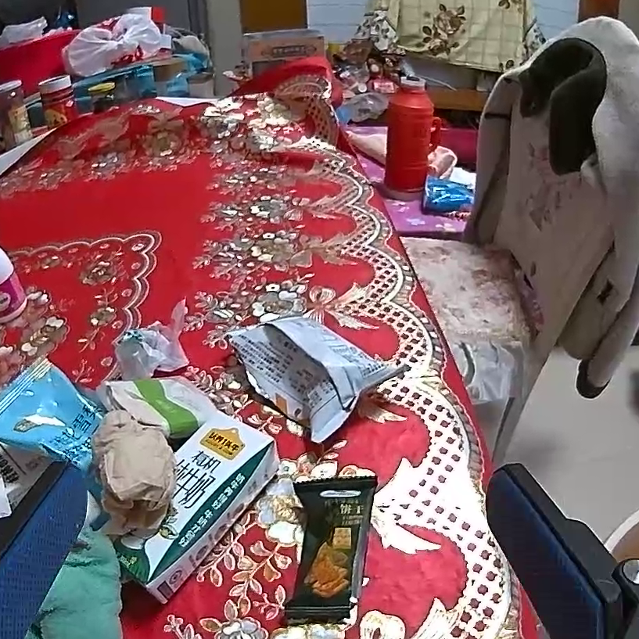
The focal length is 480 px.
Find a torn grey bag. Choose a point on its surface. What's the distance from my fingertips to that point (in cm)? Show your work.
Where the fingertips would meet: at (282, 466), depth ≈ 12.9 cm
Torn grey bag: at (314, 367), depth ≈ 35.3 cm
Forward = object depth - fingertip depth = 35.3 - 12.9 = 22.4 cm
Right of the fingertips ≈ 2.6 cm
Down from the fingertips ≈ -1.2 cm
Total distance = sqrt(forward^2 + right^2 + down^2) = sqrt(22.4^2 + 2.6^2 + (-1.2)^2) = 22.6 cm
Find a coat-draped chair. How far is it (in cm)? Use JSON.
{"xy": [579, 199], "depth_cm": 64.7}
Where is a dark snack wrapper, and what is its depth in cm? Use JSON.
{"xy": [329, 547], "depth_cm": 24.9}
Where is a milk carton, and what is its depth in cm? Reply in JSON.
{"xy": [209, 500], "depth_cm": 26.3}
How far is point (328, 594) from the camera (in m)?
0.24
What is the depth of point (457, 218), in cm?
121.8
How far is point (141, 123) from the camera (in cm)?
79.6
